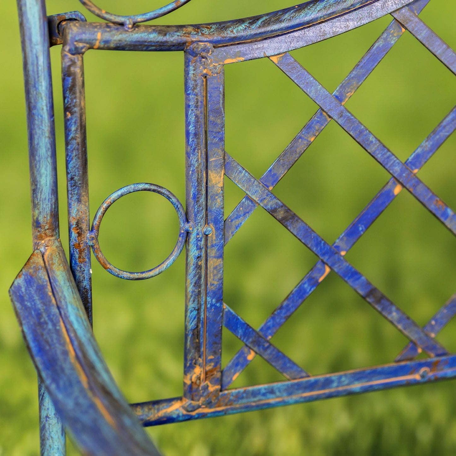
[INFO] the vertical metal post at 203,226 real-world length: 30.5 cm
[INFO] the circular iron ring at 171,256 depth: 84.9 cm
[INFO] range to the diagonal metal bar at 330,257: 90.8 cm
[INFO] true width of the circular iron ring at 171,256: 8.3 cm
